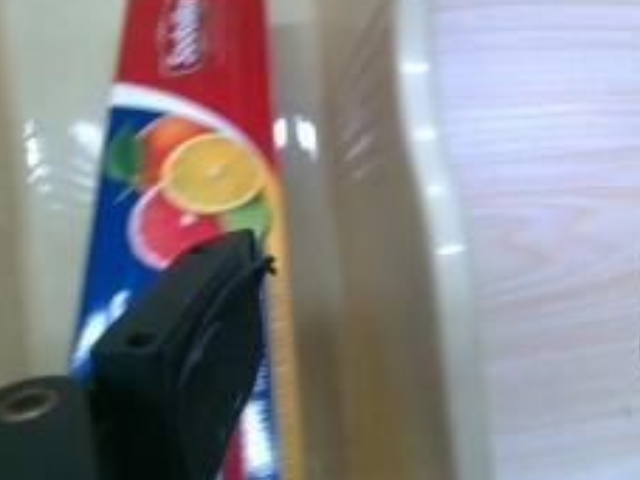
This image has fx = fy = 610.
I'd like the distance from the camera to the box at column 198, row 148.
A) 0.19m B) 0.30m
A)

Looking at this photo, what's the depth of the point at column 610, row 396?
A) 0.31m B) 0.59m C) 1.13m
A)

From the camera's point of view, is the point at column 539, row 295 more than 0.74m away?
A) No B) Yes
A)

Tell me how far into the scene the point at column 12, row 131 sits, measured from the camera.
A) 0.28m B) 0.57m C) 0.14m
A)

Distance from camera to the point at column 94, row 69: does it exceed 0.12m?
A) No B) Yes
B)

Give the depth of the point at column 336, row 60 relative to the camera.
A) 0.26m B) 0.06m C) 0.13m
A)

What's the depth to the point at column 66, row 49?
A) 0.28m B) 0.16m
A)

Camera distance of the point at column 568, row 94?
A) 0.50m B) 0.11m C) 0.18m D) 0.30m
D)

